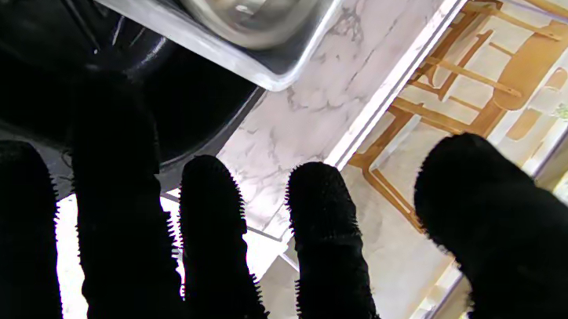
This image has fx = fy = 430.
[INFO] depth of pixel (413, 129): 746 mm
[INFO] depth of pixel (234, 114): 202 mm
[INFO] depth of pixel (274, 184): 425 mm
